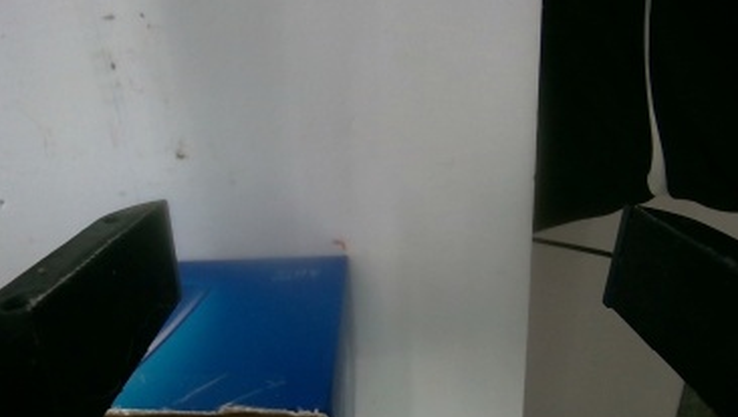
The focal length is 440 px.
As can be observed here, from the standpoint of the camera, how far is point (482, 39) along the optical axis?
29.0cm

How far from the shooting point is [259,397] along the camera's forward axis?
0.637ft

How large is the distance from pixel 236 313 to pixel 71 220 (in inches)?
6.96

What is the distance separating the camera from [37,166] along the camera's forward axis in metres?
0.316

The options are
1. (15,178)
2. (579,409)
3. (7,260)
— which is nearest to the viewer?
(15,178)

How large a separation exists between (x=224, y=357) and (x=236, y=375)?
18 millimetres

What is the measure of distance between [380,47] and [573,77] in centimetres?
21.0

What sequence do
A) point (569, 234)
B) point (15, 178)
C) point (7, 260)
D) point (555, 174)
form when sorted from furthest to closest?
point (569, 234) > point (555, 174) > point (7, 260) > point (15, 178)

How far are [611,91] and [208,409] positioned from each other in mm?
392

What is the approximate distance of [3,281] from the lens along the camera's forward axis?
0.347 meters

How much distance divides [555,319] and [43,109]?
101.0cm

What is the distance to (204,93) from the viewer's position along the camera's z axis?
300 mm

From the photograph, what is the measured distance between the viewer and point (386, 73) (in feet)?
0.973

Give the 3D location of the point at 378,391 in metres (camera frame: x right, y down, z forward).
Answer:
(0.007, 0.158, 0.379)

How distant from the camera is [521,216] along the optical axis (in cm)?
32.9

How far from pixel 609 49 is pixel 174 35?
35.1cm

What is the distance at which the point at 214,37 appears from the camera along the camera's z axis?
0.288 metres

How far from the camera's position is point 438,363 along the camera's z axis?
0.370m

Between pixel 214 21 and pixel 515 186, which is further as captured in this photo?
pixel 515 186

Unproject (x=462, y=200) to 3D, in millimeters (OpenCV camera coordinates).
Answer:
(68, -6, 325)

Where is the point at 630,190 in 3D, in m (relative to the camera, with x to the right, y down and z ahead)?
(0.242, -0.017, 0.417)

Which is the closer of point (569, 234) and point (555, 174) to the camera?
point (555, 174)

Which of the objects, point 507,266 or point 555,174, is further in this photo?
point 555,174
